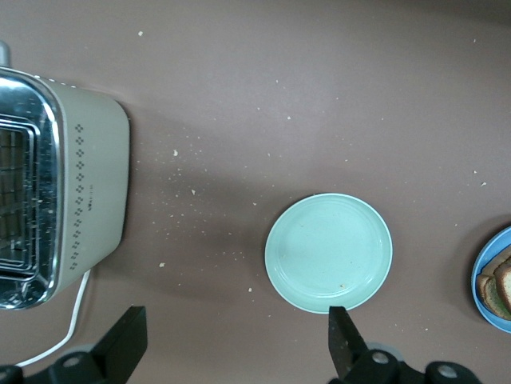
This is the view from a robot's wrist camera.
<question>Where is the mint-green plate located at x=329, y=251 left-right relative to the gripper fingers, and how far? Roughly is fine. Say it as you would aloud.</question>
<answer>Five inches right</answer>
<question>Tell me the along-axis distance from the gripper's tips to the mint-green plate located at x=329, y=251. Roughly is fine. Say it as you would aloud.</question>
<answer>Thirteen inches</answer>
